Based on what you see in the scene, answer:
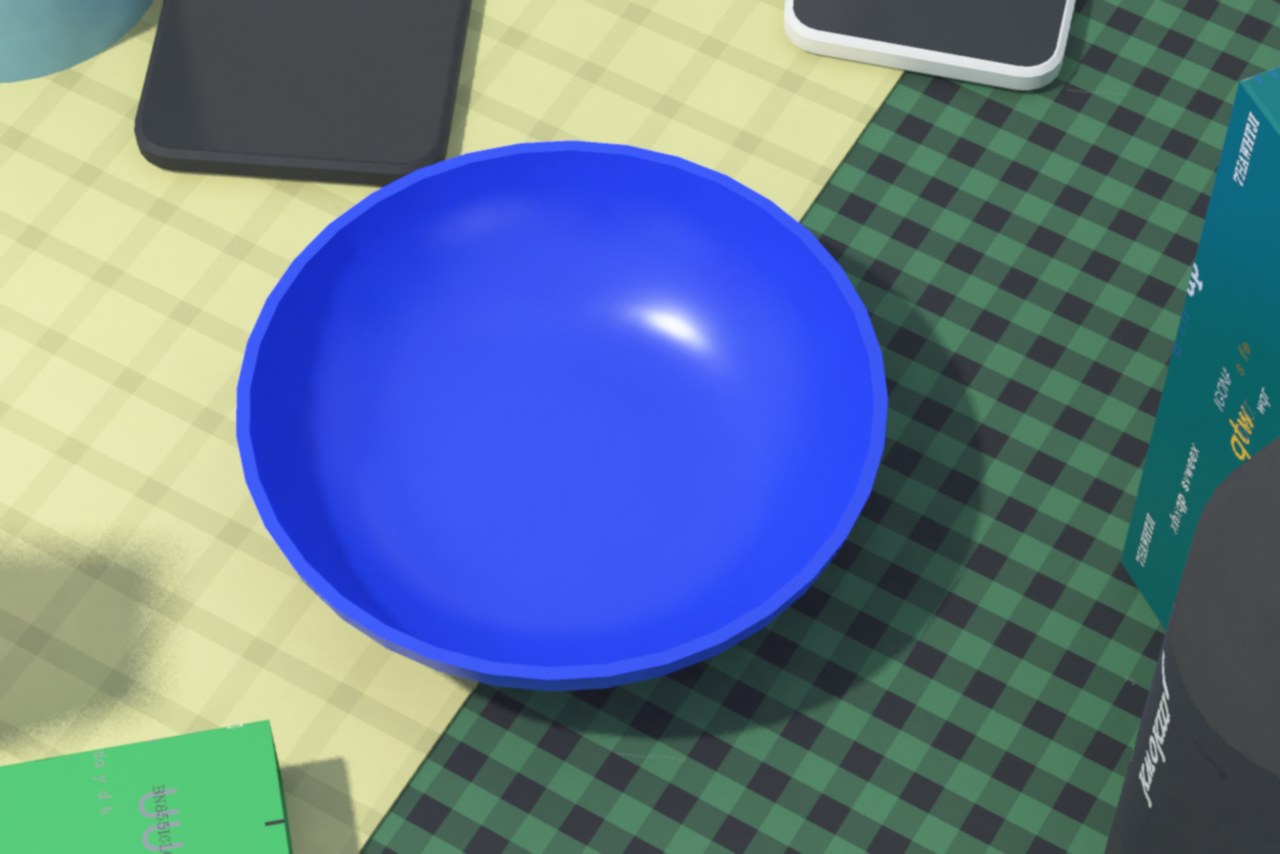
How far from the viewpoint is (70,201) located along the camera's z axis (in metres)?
0.74

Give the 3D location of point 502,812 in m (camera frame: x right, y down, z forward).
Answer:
(-0.030, 0.083, 0.651)

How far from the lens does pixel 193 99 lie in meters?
0.75

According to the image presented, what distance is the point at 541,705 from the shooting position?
2.182ft

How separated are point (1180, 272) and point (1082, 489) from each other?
0.07 metres

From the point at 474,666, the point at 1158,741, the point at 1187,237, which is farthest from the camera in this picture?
the point at 1187,237

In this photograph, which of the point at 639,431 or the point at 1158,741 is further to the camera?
the point at 639,431

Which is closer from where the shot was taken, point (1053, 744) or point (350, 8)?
point (1053, 744)

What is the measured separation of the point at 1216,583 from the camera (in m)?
0.51

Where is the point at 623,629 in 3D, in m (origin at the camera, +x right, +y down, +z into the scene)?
(-0.004, 0.045, 0.667)

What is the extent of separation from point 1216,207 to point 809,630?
15.3cm

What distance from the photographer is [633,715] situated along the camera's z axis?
2.177 ft

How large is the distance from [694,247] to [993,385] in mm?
78

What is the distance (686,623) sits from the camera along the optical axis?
66.3cm

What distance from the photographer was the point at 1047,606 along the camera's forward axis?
0.68 m

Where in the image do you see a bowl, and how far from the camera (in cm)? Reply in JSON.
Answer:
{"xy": [561, 414], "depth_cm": 70.2}

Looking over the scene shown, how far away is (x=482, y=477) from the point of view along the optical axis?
692 millimetres

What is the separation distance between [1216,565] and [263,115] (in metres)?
0.32
